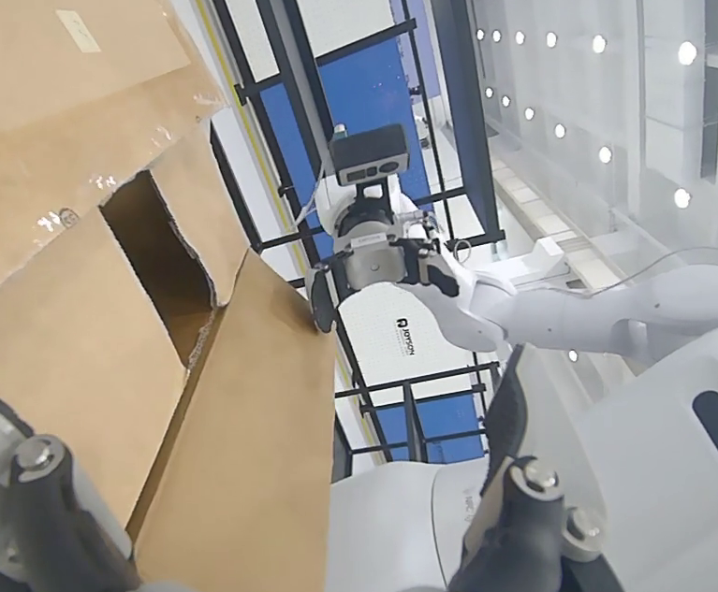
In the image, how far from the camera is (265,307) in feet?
1.213

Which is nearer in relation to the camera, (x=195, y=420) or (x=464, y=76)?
(x=195, y=420)

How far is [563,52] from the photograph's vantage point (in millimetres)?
6059

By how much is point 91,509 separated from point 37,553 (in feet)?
0.041

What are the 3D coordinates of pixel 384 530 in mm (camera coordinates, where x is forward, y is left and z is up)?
(481, -29, -257)

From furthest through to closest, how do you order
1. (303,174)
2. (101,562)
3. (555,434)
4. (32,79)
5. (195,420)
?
1. (303,174)
2. (195,420)
3. (32,79)
4. (555,434)
5. (101,562)

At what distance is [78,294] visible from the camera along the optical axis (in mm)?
175

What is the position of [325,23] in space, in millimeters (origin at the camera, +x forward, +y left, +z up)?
(2716, 199, 1605)

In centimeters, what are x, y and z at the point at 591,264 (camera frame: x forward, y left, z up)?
(590.9, -283.0, 38.1)

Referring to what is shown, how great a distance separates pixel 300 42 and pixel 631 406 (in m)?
1.111

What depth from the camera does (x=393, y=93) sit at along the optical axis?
9.545ft

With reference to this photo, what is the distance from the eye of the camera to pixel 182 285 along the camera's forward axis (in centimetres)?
37.2

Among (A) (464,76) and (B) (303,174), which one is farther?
(B) (303,174)

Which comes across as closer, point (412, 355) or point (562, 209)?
point (412, 355)

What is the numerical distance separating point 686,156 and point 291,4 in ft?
18.157

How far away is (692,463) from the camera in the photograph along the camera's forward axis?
37.1 centimetres

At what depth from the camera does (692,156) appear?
5.214 meters

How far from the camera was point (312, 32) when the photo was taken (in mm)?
2734

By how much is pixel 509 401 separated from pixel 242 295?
271 mm

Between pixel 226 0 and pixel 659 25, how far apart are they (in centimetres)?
476.9

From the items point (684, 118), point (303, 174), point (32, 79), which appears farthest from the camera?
point (684, 118)

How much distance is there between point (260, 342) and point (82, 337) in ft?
0.559

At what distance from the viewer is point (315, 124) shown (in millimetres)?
1075
